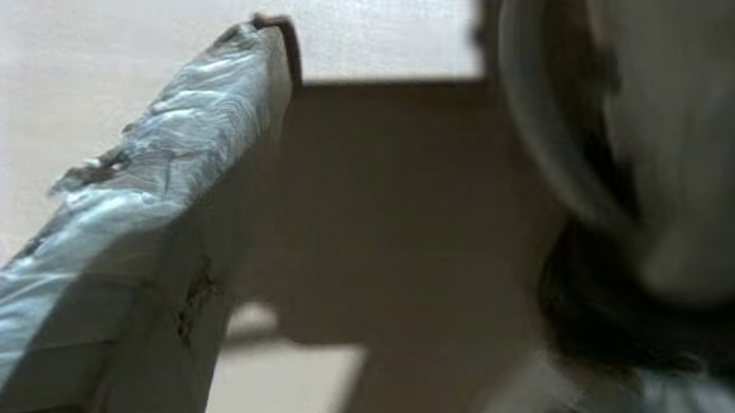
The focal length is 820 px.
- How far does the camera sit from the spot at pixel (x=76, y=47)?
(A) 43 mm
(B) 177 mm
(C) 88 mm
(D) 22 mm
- (B)
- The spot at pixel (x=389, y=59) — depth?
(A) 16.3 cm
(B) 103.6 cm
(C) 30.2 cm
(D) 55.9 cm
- (A)
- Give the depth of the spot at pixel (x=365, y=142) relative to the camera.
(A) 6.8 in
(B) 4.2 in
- (A)
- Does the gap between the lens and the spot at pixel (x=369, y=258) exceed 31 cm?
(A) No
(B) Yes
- (A)
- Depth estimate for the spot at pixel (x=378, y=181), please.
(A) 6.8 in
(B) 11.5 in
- (A)
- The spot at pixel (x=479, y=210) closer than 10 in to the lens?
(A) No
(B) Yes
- (B)
